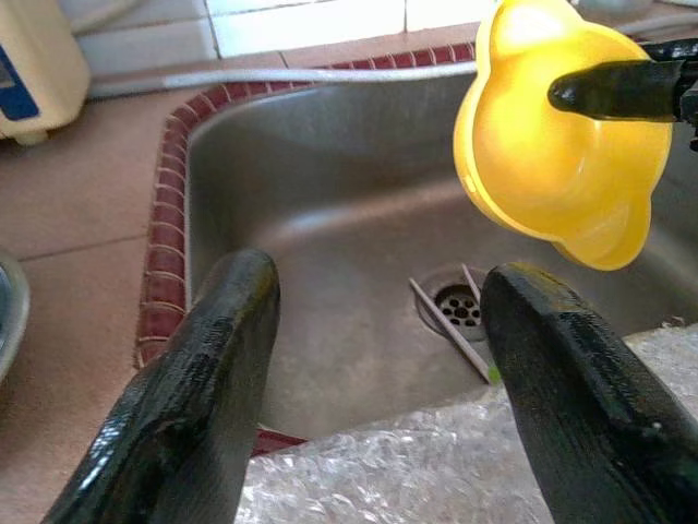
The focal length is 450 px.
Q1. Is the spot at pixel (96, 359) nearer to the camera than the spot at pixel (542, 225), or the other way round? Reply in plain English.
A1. Of the spot at pixel (542, 225) and the spot at pixel (96, 359), nearest the camera position is the spot at pixel (96, 359).

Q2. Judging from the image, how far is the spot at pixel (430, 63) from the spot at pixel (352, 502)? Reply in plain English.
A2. The actual distance between the spot at pixel (430, 63) and the spot at pixel (352, 502) is close to 15.4 inches.

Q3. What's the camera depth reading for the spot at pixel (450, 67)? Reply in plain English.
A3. The camera is separated from the spot at pixel (450, 67) by 15.6 inches.

